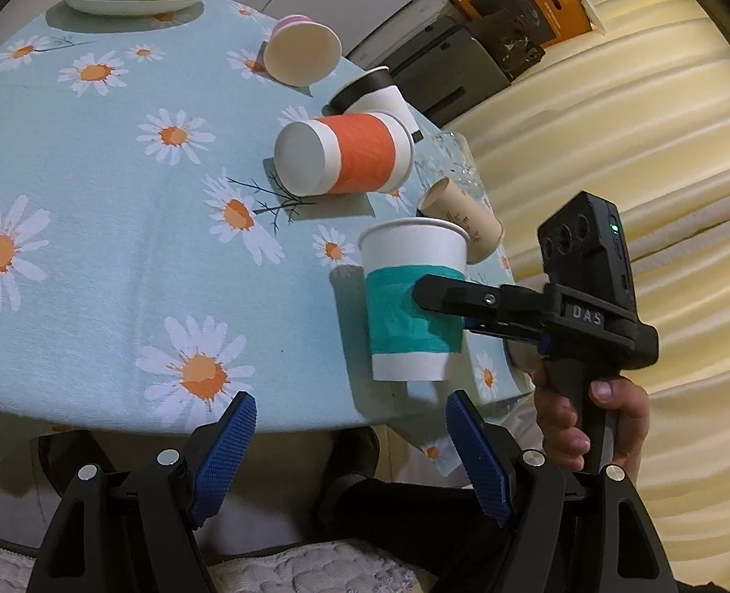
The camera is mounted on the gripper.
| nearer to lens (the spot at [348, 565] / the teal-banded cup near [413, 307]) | The teal-banded cup near [413, 307]. |
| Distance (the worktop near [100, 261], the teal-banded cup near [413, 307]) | 165 mm. |
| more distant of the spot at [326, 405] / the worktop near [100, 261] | The spot at [326, 405]. |
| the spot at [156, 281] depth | 129 mm. |
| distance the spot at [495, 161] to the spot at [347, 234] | 1121 mm. |
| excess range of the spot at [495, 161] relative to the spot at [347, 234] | 847 mm. |
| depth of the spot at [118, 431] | 95 mm. |
